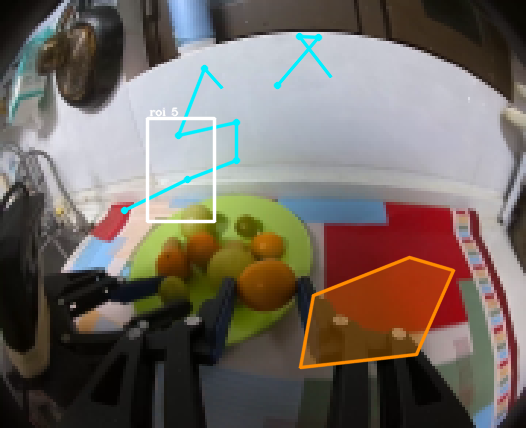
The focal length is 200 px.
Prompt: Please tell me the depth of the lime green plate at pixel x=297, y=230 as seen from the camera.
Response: 0.23 m.

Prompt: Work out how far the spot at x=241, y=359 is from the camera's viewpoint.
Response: Roughly 0.15 m.

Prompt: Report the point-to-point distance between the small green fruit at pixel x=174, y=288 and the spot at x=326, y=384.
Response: Close to 0.15 m.

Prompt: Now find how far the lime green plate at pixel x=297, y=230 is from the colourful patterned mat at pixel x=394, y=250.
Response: About 0.12 m.

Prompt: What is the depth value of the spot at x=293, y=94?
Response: I'd estimate 0.21 m.

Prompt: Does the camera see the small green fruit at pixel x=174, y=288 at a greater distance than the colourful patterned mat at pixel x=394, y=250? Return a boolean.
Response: false

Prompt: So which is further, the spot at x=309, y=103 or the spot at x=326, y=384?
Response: The spot at x=309, y=103 sits farther back.

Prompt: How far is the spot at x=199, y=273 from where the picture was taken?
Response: It's about 0.22 m away.

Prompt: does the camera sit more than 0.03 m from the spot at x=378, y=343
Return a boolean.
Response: true

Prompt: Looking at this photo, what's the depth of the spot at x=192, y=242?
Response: I'd estimate 0.21 m.

